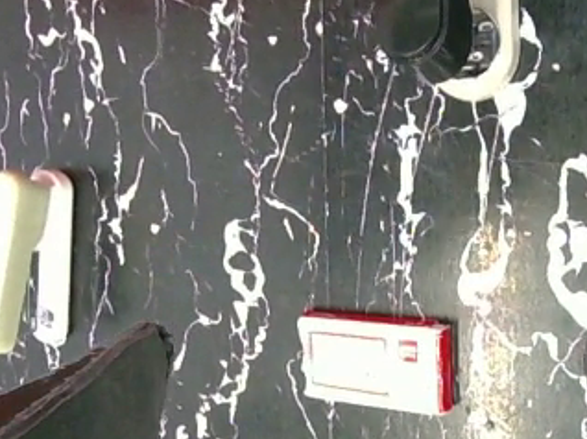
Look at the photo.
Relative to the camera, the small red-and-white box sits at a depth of 0.33m.
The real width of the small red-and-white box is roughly 0.04m.
